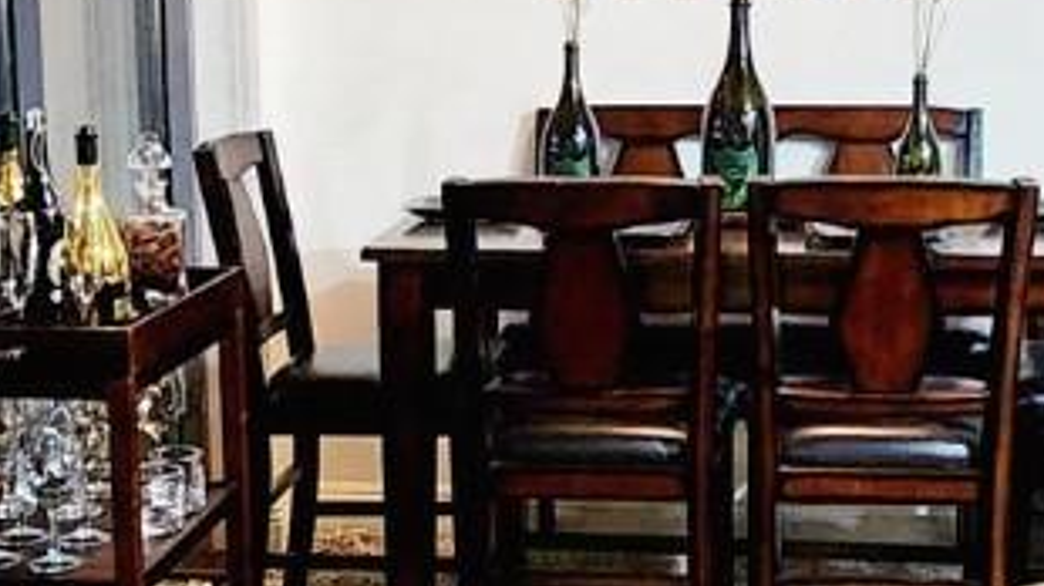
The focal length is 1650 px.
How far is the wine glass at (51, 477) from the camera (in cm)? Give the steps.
Endpoints: (52, 405), (60, 569)
True size ≈ 23.4 cm
Size in the image = √((60 − 52)² + (569 − 405)²) = 164 px
Depth = focal length × true size ÷ size in the image = 1650 × 23.4 ÷ 164 = 235.4 cm
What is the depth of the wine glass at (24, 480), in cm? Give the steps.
Endpoints: (28, 400), (28, 561)
True size ≈ 22.8 cm
Size in the image = 561 − 400 = 161 px
Depth = focal length × true size ÷ size in the image = 1650 × 22.8 ÷ 161 = 233.7 cm
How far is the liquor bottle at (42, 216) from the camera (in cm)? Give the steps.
Endpoints: (42, 112), (46, 321)
True size ≈ 28.7 cm
Size in the image = √((46 − 42)² + (321 − 112)²) = 209 px
Depth = focal length × true size ÷ size in the image = 1650 × 28.7 ÷ 209 = 226.6 cm
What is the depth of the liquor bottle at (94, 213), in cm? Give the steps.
Endpoints: (82, 126), (106, 321)
True size ≈ 27.0 cm
Size in the image = √((106 − 82)² + (321 − 126)²) = 196 px
Depth = focal length × true size ÷ size in the image = 1650 × 27.0 ÷ 196 = 227.3 cm
